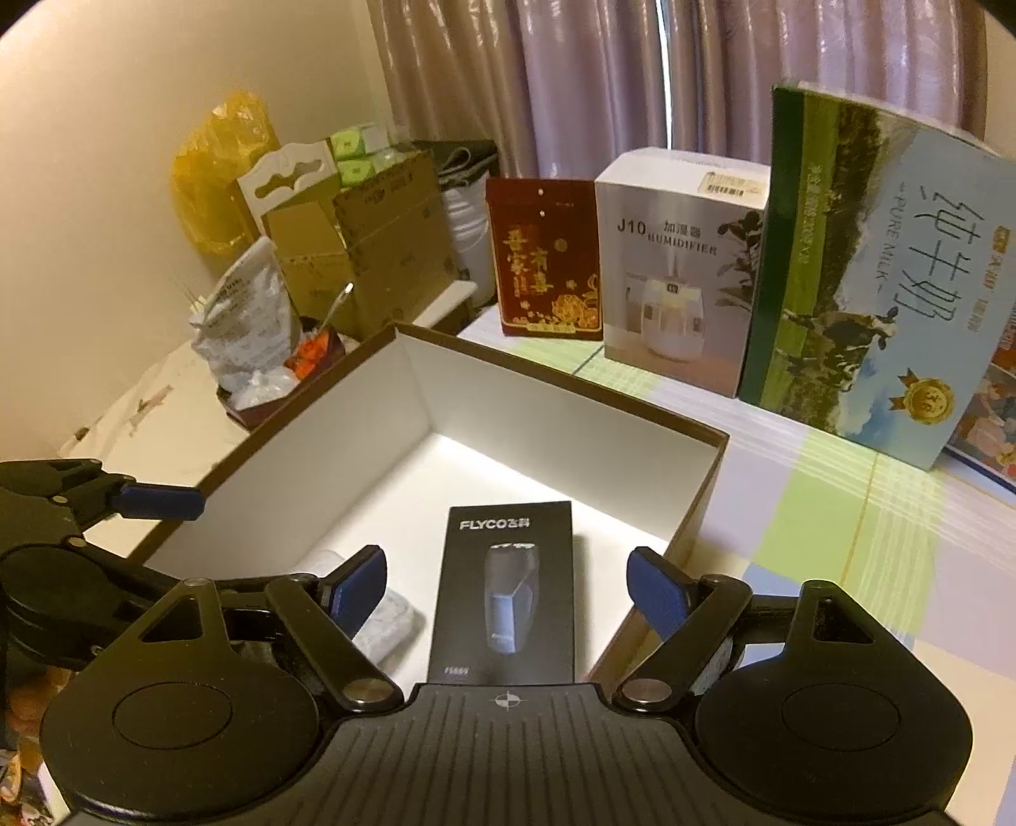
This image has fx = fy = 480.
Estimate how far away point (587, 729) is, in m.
0.05
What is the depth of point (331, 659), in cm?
6.3
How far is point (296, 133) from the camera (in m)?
1.25
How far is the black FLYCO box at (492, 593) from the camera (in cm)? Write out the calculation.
Physical span ~ 7.5 cm
Endpoints: (438, 593), (573, 593)
Span in the image = 573 - 438 = 135 px
Distance = focal length * physical span / span in the image = 480 * 7.5 / 135 = 26.7 cm
